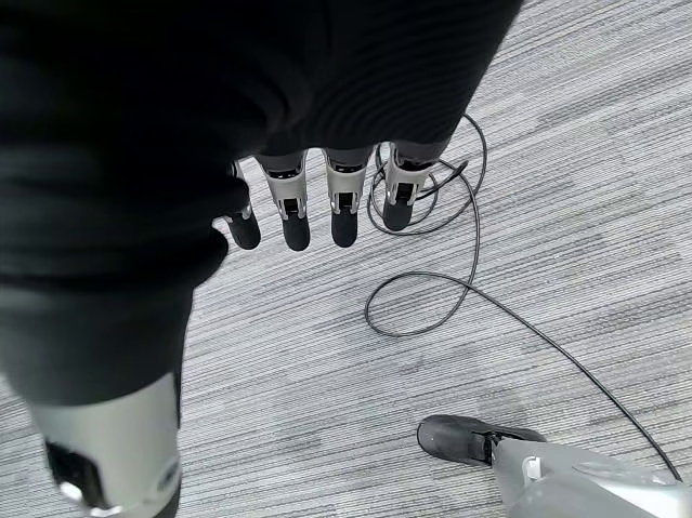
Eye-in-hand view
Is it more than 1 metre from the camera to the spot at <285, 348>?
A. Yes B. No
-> B
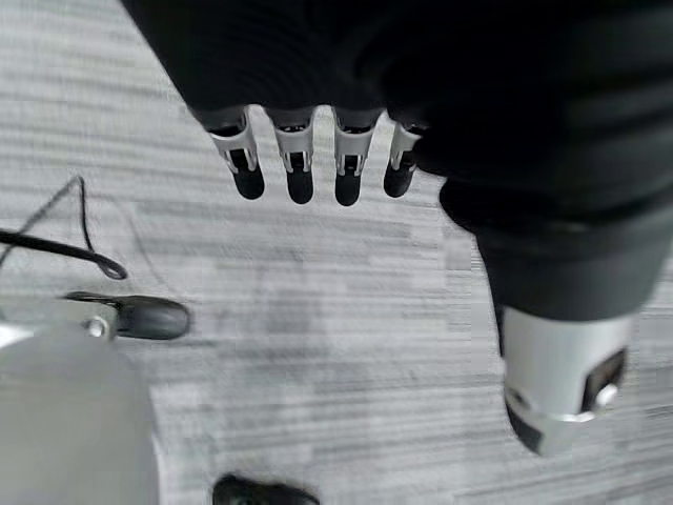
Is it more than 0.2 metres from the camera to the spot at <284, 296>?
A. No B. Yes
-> B
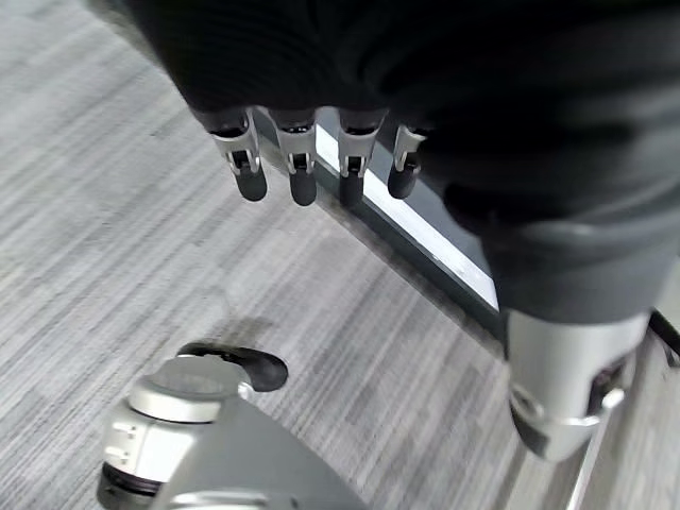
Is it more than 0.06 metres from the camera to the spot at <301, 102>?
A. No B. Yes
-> B
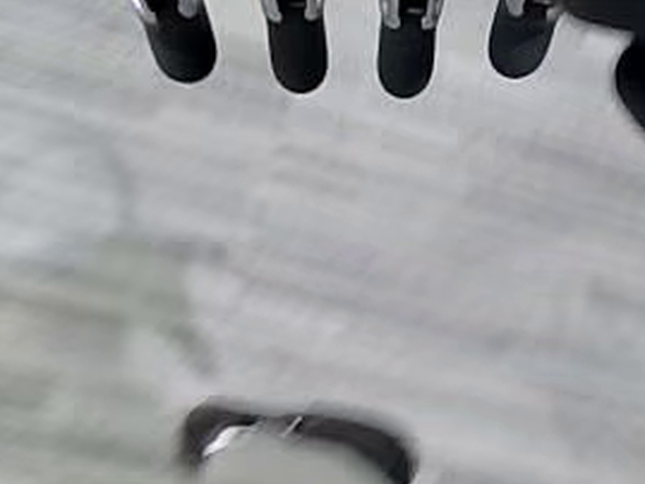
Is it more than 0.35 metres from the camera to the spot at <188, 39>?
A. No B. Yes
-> A
